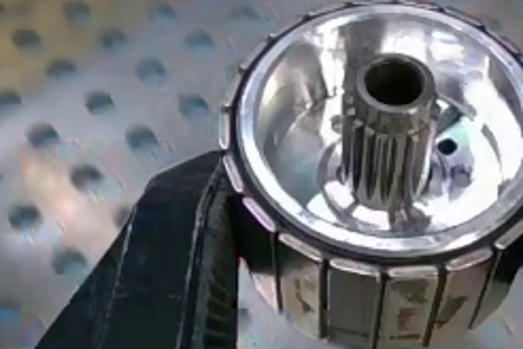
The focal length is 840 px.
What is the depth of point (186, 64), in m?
0.204
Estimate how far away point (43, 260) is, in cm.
16.6
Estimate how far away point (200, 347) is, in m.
0.065
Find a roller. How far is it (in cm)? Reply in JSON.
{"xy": [390, 175], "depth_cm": 8.3}
